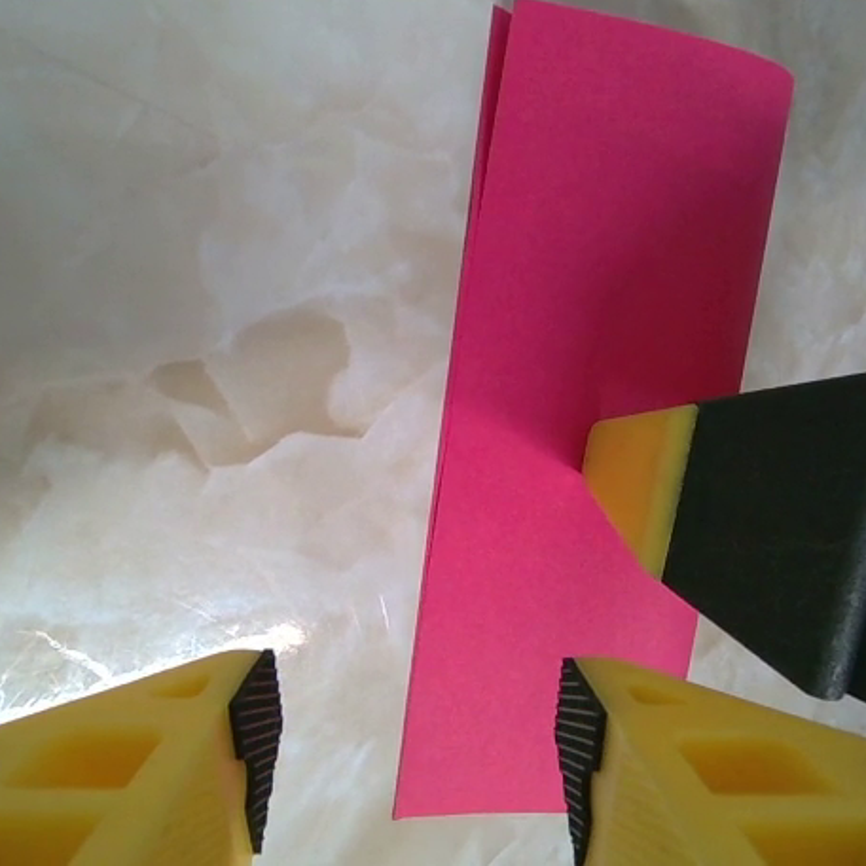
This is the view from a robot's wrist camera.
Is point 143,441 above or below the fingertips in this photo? Above.
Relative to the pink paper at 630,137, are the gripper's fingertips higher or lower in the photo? Lower.
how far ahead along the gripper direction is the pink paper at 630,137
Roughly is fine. 0.12 m.
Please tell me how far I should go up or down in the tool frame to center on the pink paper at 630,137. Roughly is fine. Up by 0.05 m.
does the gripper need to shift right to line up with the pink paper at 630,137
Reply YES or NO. YES.
